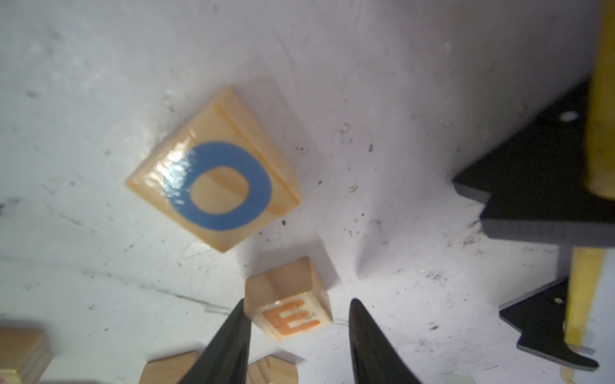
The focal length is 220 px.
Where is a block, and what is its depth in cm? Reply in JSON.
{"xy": [287, 306], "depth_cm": 8.5}
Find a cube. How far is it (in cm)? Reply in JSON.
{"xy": [270, 371], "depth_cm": 13.4}
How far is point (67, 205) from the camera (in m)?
0.06
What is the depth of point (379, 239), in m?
0.09
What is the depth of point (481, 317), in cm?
15.7
